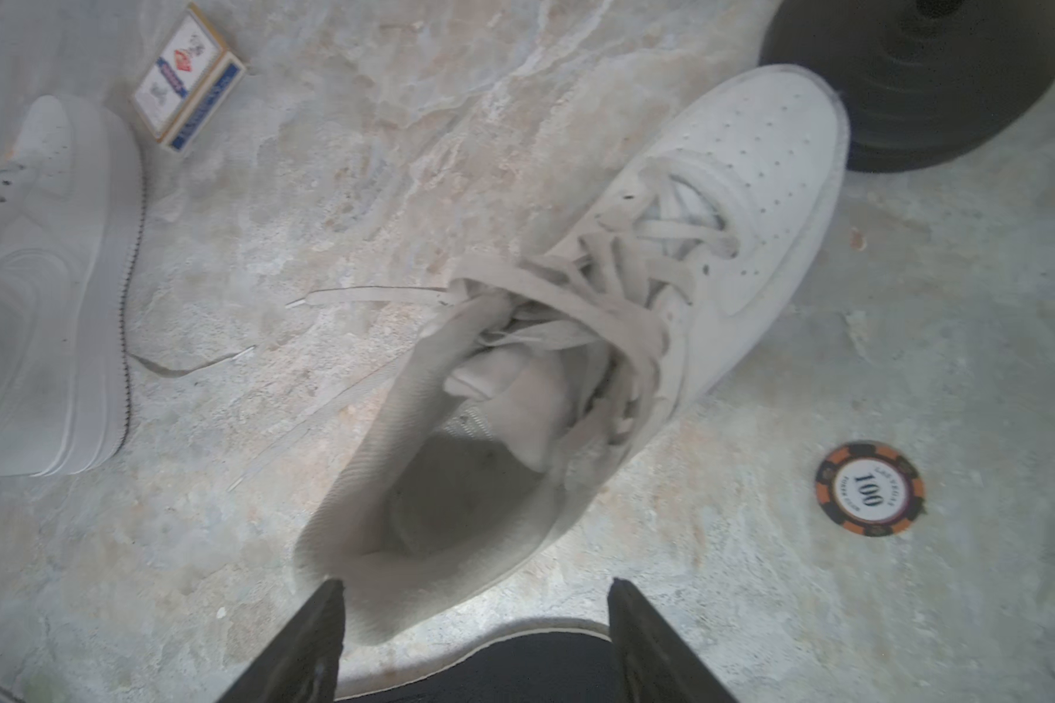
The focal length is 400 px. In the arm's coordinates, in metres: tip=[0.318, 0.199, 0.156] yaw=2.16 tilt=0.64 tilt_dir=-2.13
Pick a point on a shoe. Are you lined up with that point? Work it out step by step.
Shoe: pixel (33, 240)
Spot straight below the gripper: (548, 495)
Gap right in the image ≈ -0.343 m
Gap up in the image ≈ 0.155 m
Image right, in the arm's axes = (cos(yaw), sin(yaw)) = (cos(2.16), sin(2.16)) = (-0.556, 0.831)
Image up, in the arm's axes = (-sin(yaw), cos(yaw)) = (-0.831, -0.556)
Move = gap right × image right + gap up × image up = -0.343 × (-0.556, 0.831) + 0.155 × (-0.831, -0.556) = (0.062, -0.371) m
New position = tip + move = (0.318, 0.199) + (0.062, -0.371) = (0.380, -0.172) m
Length of the move = √(0.062² + (-0.371)²) = 0.376 m
Lined up (within 0.02 m)? 0.376 ≥ 0.02, so no
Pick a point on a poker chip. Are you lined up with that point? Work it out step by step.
Poker chip: pixel (869, 484)
Spot straight below the gripper: (548, 495)
Gap right in the image ≈ 0.150 m
Gap up in the image ≈ 0.014 m
Image right, in the arm's axes = (cos(yaw), sin(yaw)) = (cos(2.16), sin(2.16)) = (-0.556, 0.831)
Image up, in the arm's axes = (-sin(yaw), cos(yaw)) = (-0.831, -0.556)
Move = gap right × image right + gap up × image up = 0.150 × (-0.556, 0.831) + 0.014 × (-0.831, -0.556) = (-0.095, 0.117) m
New position = tip + move = (0.318, 0.199) + (-0.095, 0.117) = (0.223, 0.316) m
Length of the move = √((-0.095)² + 0.117²) = 0.151 m
Lined up (within 0.02 m)? 0.151 ≥ 0.02, so no
